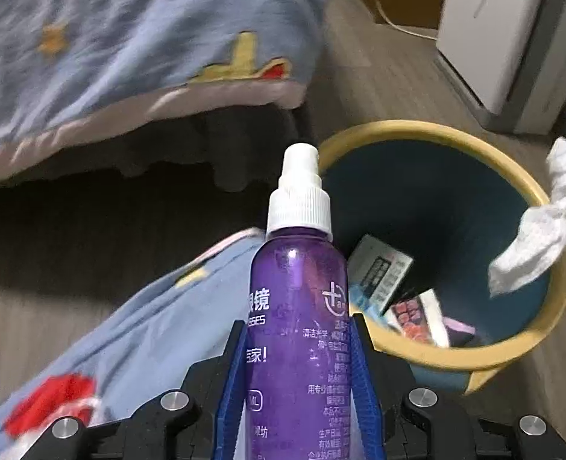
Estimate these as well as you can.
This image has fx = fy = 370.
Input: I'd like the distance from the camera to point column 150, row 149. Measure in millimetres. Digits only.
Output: 452
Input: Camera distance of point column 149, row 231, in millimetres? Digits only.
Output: 608
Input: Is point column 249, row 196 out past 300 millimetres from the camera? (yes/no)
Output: Yes
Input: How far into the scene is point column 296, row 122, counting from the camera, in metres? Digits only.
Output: 0.470
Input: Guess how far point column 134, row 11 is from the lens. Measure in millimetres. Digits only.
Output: 281
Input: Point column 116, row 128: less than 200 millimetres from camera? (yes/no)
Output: No
